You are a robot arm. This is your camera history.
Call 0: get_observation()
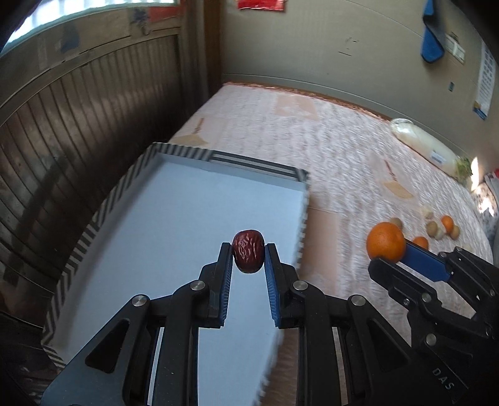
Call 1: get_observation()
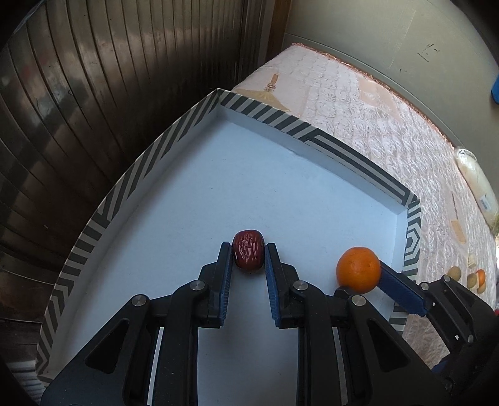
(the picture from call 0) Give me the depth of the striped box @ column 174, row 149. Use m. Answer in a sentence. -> The distance between the lens and the striped box @ column 174, row 149 is 0.257 m.
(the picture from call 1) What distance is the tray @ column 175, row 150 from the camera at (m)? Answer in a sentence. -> From the lens, the tray @ column 175, row 150 is about 0.149 m away.
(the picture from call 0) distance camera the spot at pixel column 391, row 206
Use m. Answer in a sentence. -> Looking through the camera, the spot at pixel column 391, row 206 is about 0.242 m away.
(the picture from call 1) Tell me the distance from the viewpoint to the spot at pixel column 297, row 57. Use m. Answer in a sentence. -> As far as I can tell, the spot at pixel column 297, row 57 is 0.303 m from the camera.
